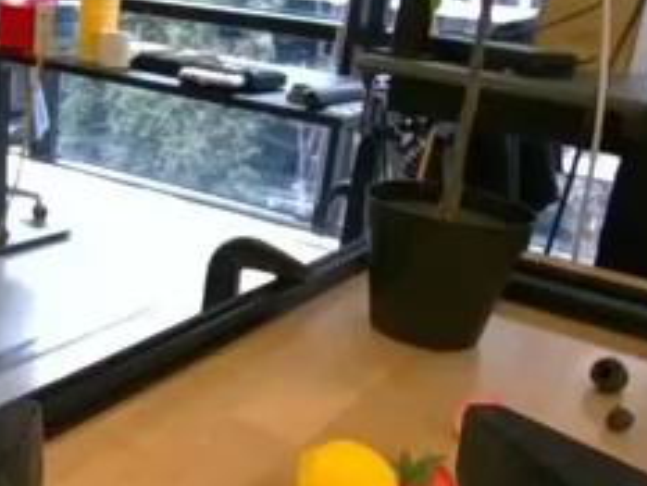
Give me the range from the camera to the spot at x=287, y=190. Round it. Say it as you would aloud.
three hundred seventy-three centimetres
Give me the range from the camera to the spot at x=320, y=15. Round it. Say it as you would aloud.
three hundred sixty-five centimetres
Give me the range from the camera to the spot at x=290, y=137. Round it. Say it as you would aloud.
three hundred sixty-nine centimetres
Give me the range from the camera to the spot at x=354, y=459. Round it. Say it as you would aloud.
forty-two centimetres
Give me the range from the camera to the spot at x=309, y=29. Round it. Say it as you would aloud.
three hundred sixty-five centimetres
